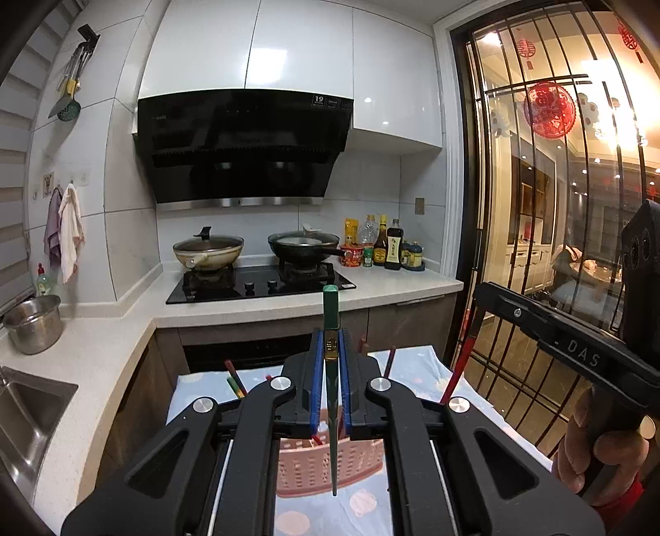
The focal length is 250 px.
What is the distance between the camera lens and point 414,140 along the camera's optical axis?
107.6 cm

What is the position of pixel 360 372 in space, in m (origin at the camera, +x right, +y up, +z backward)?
(0.011, -0.039, -0.089)

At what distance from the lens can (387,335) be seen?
1.048 metres

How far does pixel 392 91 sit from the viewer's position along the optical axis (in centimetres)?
96.8

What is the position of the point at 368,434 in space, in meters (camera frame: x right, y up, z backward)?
(0.012, -0.051, -0.065)

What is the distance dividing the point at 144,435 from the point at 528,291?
4.724ft

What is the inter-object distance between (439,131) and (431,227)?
1.746 feet

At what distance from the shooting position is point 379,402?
7.2 cm

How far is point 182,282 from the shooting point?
100.1 cm

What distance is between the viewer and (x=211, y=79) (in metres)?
0.706

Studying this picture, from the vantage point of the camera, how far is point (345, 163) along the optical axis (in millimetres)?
1398

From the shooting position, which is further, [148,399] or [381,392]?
[148,399]

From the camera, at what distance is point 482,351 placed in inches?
43.95

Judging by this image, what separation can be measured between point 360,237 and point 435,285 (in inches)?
22.88

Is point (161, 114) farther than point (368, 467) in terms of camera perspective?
Yes

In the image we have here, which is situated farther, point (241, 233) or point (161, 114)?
point (241, 233)

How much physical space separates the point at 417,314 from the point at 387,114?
926 mm
